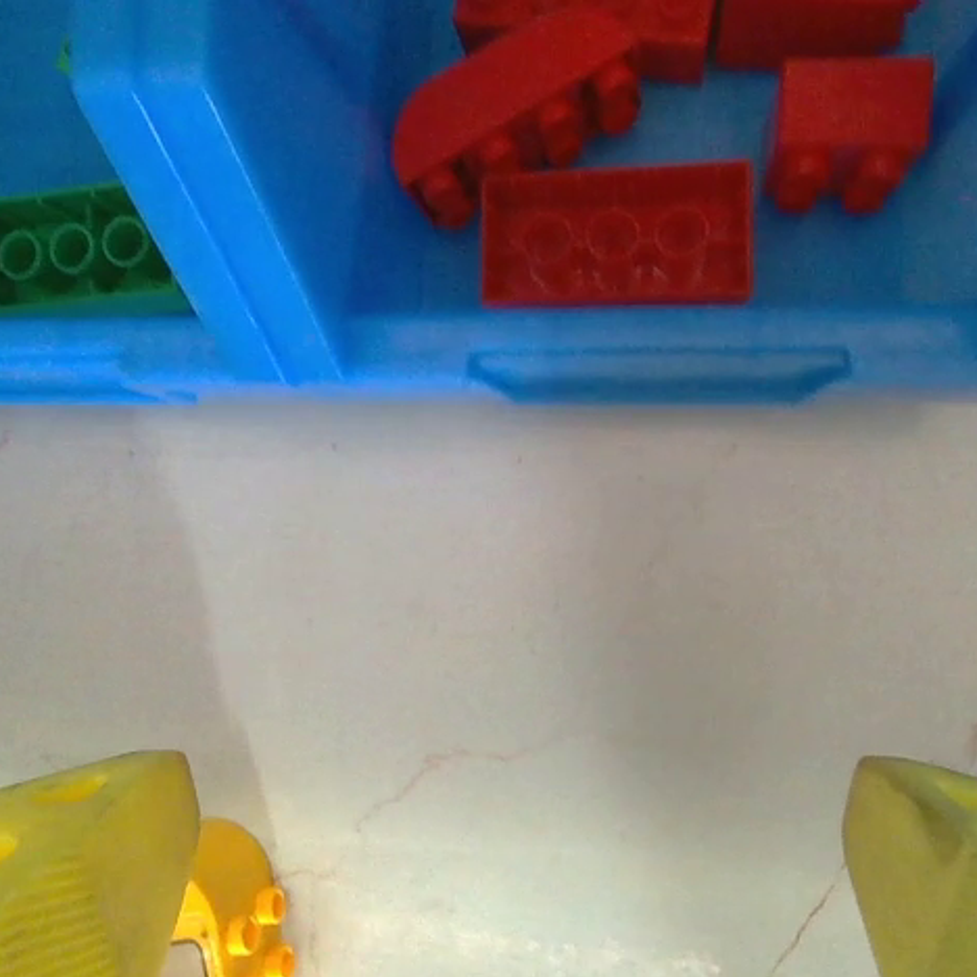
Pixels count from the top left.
Question: To push the green brick at pixel <53, 251> away from the gripper, which side of it should your hand go on, right or left, as seen from the camera?
Answer: Right

Question: If every pixel's x is replaced by image width minus x, does the green brick at pixel <53, 251> then sit to the right or left of the red lego at pixel <629, 234>?
Answer: Right

